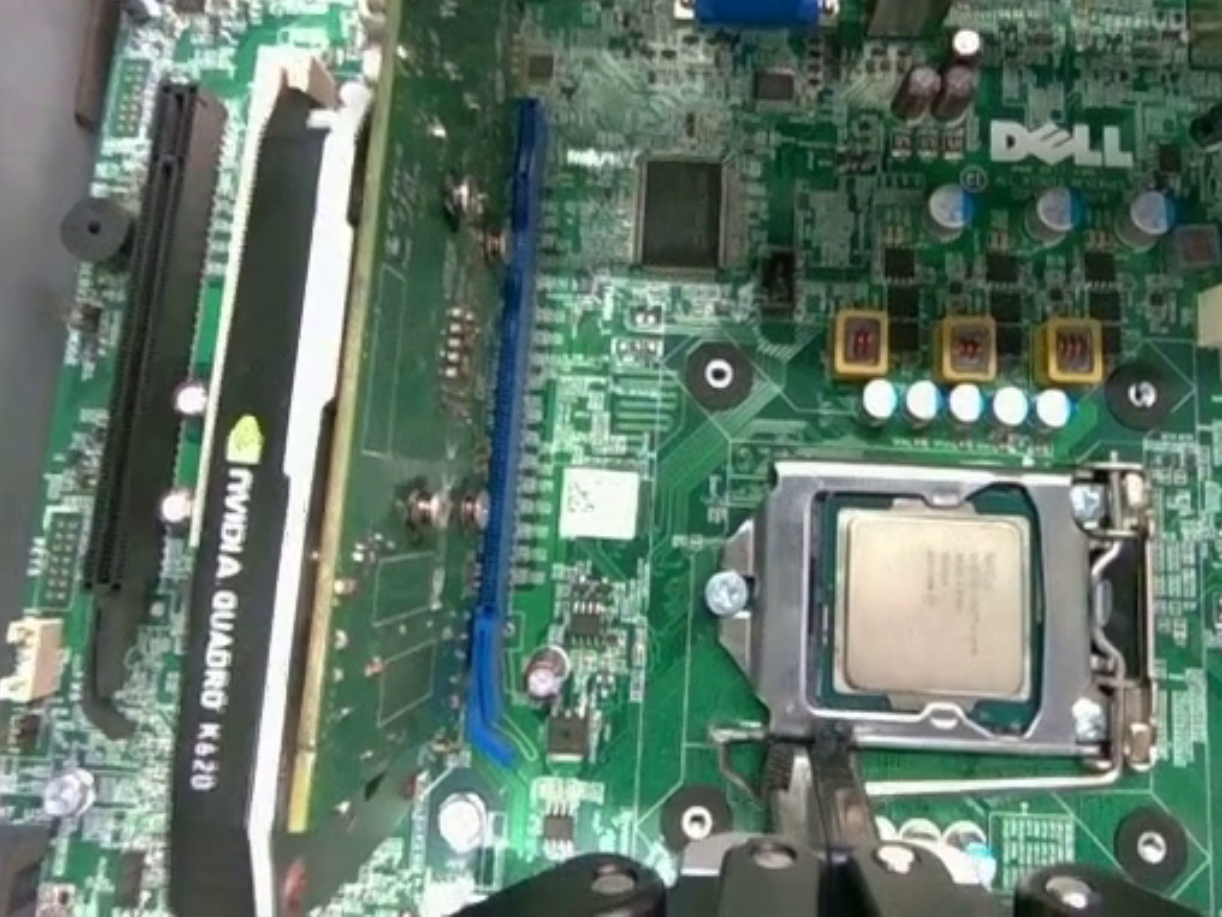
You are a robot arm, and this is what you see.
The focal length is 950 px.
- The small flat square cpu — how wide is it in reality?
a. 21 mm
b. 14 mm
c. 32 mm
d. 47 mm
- c
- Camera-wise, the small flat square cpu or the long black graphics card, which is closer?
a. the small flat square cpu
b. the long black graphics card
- b
